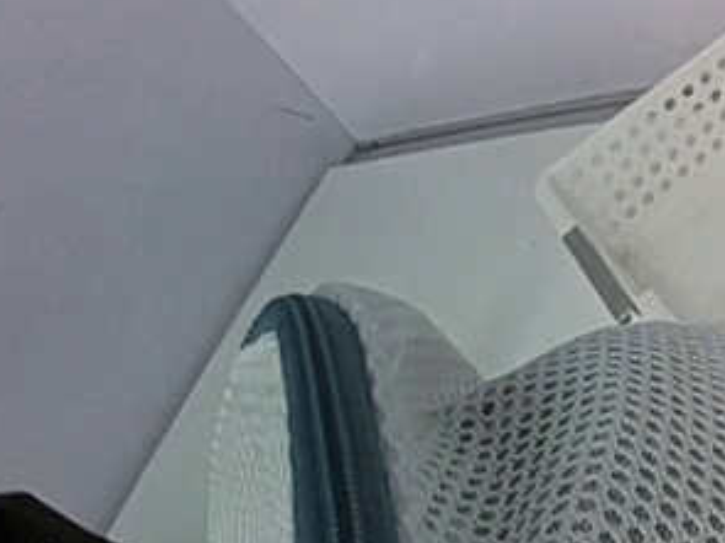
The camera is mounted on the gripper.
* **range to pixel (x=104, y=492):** 0.735 metres
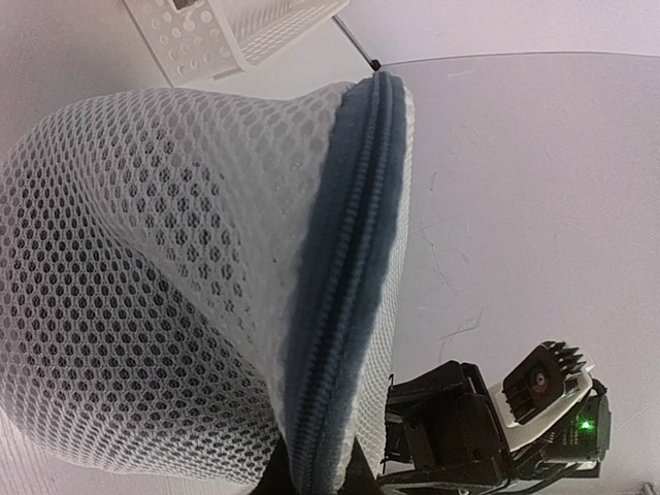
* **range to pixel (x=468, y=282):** 0.699 metres
